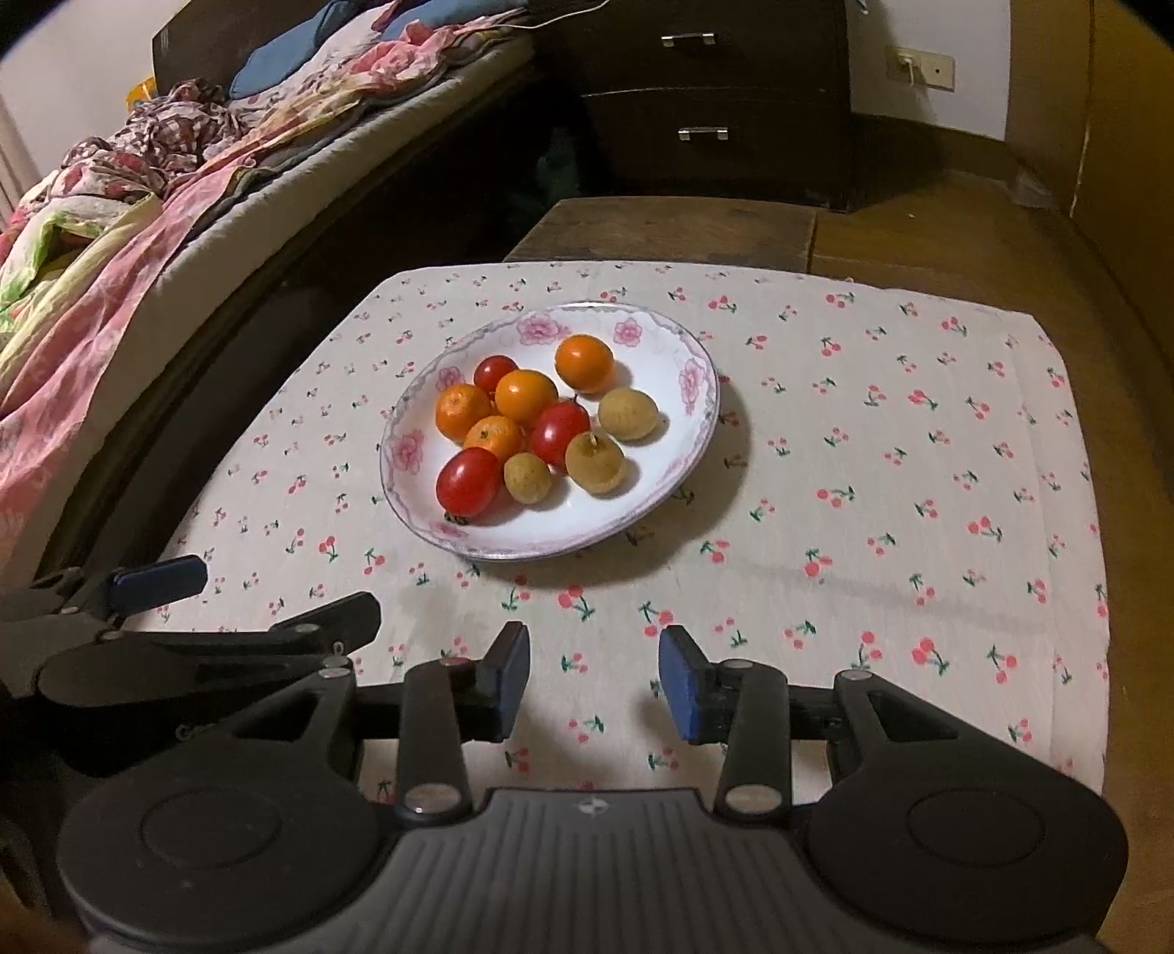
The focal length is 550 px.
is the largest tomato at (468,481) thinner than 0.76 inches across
No
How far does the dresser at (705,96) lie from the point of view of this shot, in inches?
Around 30.2 inches
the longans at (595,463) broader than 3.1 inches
No
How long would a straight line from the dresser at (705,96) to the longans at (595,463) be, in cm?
Around 91.1 centimeters
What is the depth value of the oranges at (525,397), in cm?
Around 29.3 centimeters
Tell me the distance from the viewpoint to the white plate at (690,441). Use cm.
Around 25.4 centimeters
